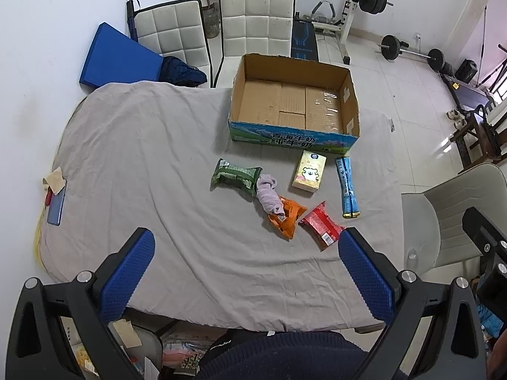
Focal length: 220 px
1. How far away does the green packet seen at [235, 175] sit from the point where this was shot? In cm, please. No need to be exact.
53 centimeters
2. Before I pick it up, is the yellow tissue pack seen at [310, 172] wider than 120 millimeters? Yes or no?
No
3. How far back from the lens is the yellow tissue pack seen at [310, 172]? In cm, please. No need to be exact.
53 centimeters
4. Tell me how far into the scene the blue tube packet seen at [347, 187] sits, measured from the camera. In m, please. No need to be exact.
0.53 meters
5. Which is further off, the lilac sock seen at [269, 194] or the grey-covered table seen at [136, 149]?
The grey-covered table
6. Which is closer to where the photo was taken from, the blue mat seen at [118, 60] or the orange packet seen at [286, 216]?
The orange packet
